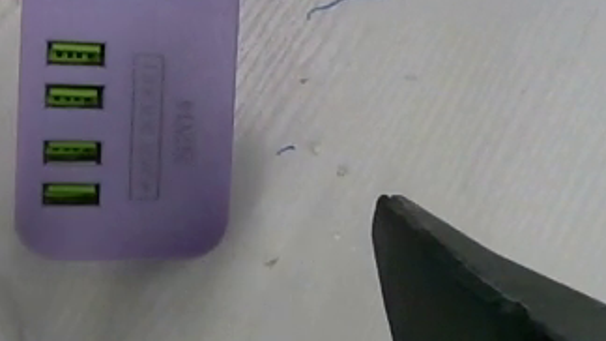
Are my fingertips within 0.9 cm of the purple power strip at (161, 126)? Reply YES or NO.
NO.

